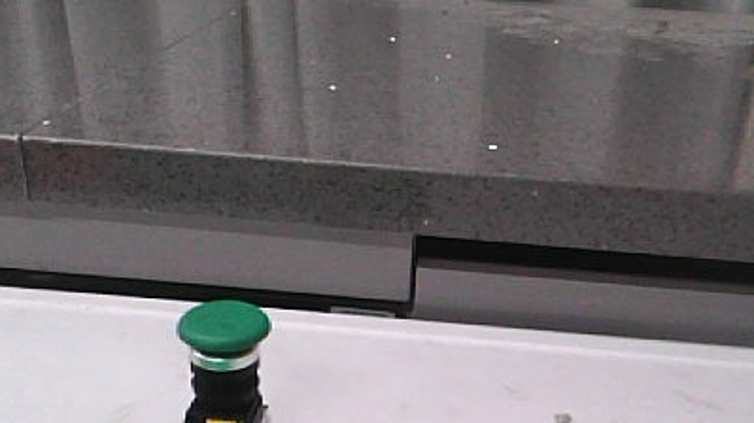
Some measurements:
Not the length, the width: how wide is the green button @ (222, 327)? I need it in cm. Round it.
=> Approx. 4 centimeters
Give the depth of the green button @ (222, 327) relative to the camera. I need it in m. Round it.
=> Approx. 0.38 meters
